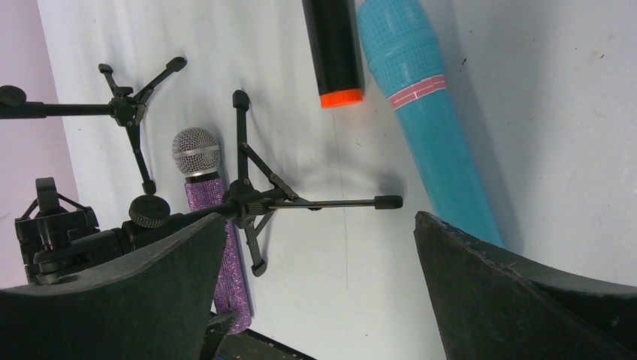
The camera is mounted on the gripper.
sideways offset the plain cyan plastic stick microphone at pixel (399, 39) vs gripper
right: 1.8 inches

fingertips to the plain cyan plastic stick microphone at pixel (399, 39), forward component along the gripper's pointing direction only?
approximately 4.1 inches

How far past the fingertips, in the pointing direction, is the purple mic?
approximately 6.6 inches

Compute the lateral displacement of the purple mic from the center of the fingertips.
left: 5.3 inches

